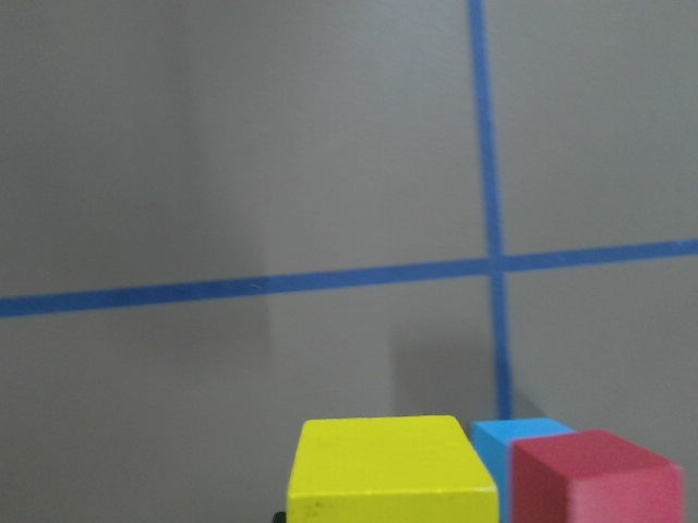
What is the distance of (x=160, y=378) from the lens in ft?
0.91

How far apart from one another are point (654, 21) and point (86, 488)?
430mm

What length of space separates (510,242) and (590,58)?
0.407ft

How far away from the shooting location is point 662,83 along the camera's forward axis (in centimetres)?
31.2

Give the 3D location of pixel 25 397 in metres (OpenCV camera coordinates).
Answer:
(-0.172, 0.071, 0.268)

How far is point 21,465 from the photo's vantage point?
0.27 meters

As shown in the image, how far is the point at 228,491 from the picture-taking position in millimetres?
279

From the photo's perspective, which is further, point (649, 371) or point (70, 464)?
point (649, 371)

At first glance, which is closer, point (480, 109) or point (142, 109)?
point (142, 109)

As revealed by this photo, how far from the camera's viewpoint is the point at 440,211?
29.6cm

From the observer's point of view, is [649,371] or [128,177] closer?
[128,177]

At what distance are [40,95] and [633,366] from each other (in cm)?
37.4

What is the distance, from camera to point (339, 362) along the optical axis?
28.8 cm

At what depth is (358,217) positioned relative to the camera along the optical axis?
0.29 meters

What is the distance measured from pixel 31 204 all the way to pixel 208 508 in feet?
0.63

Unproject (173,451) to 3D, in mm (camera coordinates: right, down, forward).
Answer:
(-96, 103, 277)

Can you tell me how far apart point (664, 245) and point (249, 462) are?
27.9 centimetres

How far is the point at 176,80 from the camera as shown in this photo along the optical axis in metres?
0.28

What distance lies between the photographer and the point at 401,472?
12.3cm

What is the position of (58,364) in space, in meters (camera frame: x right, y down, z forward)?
(-0.156, 0.054, 0.270)

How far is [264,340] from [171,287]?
59 millimetres
